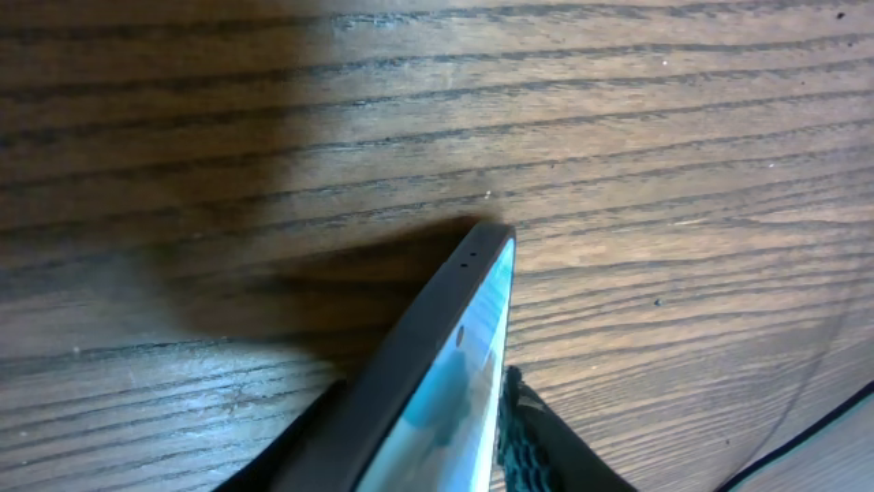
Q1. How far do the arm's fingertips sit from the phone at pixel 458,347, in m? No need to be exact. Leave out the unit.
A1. 0.03

